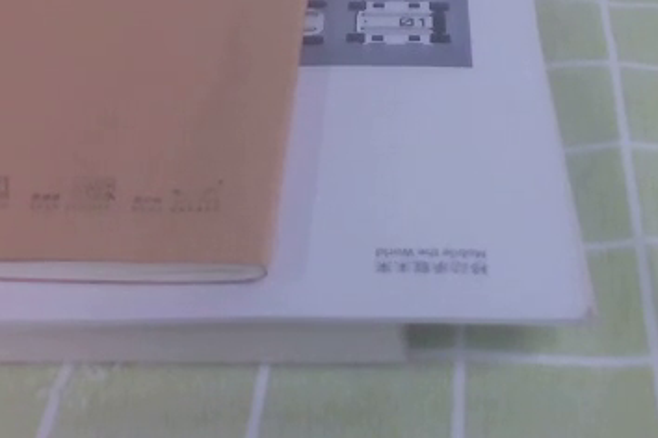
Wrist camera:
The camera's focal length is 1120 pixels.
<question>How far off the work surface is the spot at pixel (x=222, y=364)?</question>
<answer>Roughly 0.0 in.</answer>
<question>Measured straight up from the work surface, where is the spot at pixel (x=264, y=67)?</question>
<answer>Roughly 1.1 in.</answer>
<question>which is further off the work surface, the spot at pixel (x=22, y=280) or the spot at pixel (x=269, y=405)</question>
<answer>The spot at pixel (x=22, y=280).</answer>
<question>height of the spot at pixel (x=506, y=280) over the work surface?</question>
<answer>Roughly 0.8 in.</answer>
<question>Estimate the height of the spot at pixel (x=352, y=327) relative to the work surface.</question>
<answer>Roughly 0.7 in.</answer>
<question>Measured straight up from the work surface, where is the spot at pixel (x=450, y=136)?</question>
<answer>Roughly 0.8 in.</answer>
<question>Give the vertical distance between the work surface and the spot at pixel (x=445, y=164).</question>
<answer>Roughly 0.8 in.</answer>
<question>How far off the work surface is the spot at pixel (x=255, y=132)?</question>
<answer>Roughly 1.1 in.</answer>
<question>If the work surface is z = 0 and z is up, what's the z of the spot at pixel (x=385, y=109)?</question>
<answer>Roughly 0.8 in.</answer>
